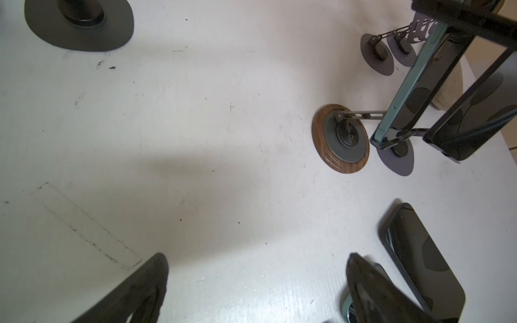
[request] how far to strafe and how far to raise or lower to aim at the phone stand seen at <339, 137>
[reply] Lining up the fingers on the phone stand seen at <339, 137> means moving them 0.106 m right and 0.008 m up.
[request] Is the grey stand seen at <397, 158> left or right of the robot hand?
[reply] To center on the grey stand seen at <397, 158>, the arm must translate right.
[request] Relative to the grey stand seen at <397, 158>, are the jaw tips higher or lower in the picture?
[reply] In the picture, the jaw tips appear lower than the grey stand seen at <397, 158>.
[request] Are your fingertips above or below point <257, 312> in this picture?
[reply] The fingertips appear above point <257, 312> in the picture.
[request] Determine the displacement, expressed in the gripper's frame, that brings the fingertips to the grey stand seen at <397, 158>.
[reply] In the end effector's own frame, reaching the grey stand seen at <397, 158> takes a move of 0.215 m right, 0.033 m down and 0.185 m forward.
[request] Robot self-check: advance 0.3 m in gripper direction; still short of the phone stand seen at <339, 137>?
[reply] No.
